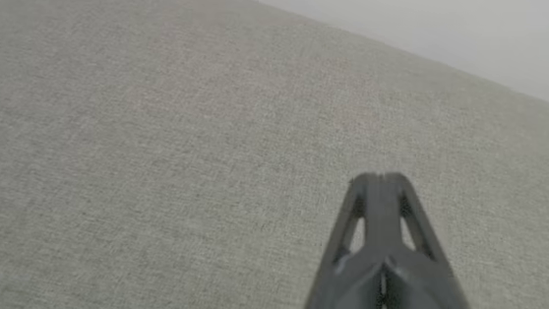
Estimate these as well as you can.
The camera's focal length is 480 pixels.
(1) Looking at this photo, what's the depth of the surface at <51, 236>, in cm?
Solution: 23.4 cm
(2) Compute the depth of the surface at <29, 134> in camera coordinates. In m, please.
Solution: 0.282 m
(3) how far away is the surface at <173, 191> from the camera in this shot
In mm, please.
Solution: 261 mm
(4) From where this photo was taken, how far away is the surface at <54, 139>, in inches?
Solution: 11.0 in
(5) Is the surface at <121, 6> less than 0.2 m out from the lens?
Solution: No
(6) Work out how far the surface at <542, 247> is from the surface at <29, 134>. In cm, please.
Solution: 29.3 cm
